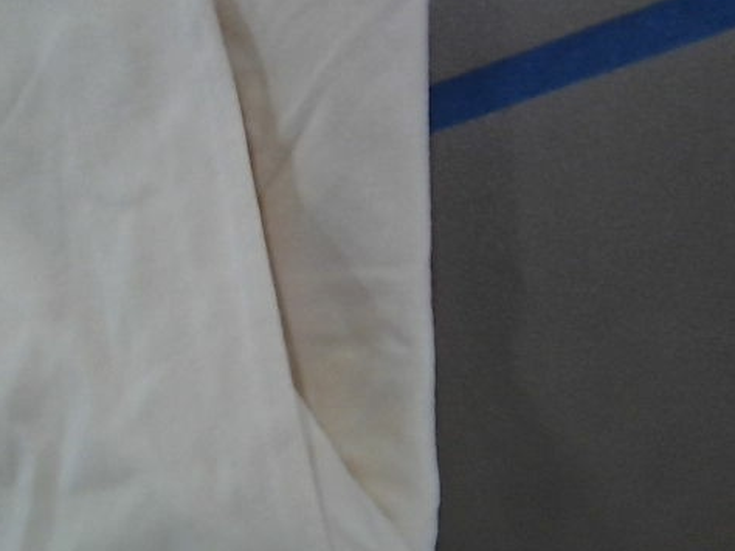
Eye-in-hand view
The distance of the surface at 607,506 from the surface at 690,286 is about five centimetres.
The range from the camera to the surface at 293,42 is fifteen centimetres.
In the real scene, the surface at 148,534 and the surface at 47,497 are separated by three centimetres, point to point.
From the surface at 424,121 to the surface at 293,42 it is three centimetres.
